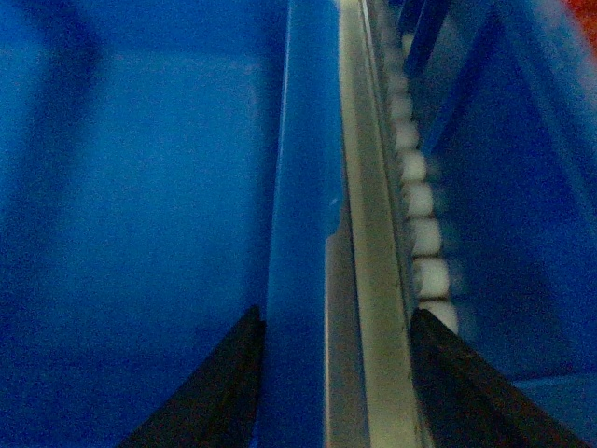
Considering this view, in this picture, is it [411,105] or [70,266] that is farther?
[411,105]

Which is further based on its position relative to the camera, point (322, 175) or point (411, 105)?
point (411, 105)

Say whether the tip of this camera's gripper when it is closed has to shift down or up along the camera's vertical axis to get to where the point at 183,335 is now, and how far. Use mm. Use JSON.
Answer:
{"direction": "down", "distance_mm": 41}

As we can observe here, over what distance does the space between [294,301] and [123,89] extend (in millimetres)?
288

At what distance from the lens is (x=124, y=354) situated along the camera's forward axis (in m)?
0.23

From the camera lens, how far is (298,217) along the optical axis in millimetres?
91

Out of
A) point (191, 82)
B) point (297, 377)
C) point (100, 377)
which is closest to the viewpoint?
point (297, 377)

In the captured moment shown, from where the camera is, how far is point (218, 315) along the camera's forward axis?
23.3cm

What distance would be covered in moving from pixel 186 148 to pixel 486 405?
0.26 meters

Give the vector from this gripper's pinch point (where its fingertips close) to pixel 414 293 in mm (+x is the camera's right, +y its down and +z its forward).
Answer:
(73, 24, 180)

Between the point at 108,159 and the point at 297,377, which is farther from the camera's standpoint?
the point at 108,159

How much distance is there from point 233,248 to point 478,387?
0.646 ft

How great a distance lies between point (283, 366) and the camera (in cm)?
8.0

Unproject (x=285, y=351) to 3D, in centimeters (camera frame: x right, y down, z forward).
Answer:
(-0.4, 2.6, 8.1)

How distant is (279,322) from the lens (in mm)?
83

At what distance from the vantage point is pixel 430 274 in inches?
11.70

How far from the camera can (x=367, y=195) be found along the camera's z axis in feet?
1.03

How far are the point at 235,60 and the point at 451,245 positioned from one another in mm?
228

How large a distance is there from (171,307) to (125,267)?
42 millimetres

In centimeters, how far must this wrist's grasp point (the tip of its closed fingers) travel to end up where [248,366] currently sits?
2.9

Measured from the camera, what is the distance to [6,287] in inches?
9.44

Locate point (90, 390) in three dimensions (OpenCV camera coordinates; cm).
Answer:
(-12.6, 9.3, 21.8)

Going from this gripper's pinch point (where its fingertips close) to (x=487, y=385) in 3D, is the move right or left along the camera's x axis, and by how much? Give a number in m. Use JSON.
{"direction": "right", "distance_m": 0.026}

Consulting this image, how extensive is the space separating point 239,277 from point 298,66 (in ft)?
0.52

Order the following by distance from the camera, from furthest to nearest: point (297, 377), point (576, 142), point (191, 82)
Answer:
point (191, 82)
point (576, 142)
point (297, 377)

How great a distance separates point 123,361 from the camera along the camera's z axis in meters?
0.22

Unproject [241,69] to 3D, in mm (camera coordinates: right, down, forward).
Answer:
(-53, -133, 305)
